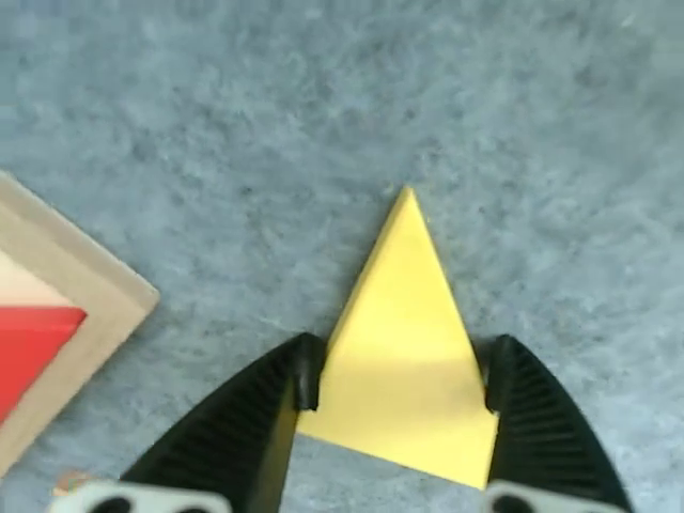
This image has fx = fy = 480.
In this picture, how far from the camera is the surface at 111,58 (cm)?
9 centimetres.
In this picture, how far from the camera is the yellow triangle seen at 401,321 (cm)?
10 centimetres.
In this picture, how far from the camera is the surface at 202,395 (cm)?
13 centimetres.
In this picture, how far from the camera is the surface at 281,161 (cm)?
10 centimetres.
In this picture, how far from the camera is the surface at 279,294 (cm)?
11 centimetres.
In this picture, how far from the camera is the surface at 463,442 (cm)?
12 centimetres.
